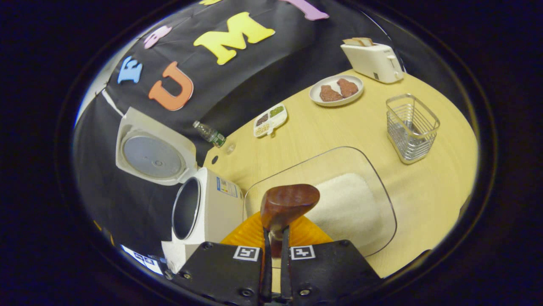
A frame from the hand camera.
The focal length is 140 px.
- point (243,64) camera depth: 53.2 cm
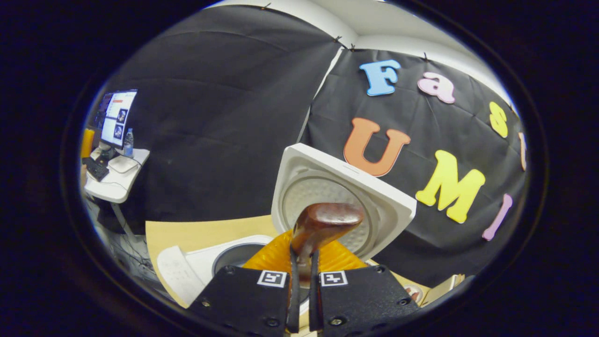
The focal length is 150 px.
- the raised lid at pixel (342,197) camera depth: 20.2 cm
